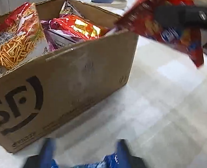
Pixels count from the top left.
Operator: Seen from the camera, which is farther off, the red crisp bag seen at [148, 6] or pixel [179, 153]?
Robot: pixel [179, 153]
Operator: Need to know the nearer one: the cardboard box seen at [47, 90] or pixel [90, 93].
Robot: the cardboard box seen at [47, 90]
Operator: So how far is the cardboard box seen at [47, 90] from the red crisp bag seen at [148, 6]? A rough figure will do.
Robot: around 15 centimetres
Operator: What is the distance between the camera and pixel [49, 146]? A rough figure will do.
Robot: around 10 centimetres
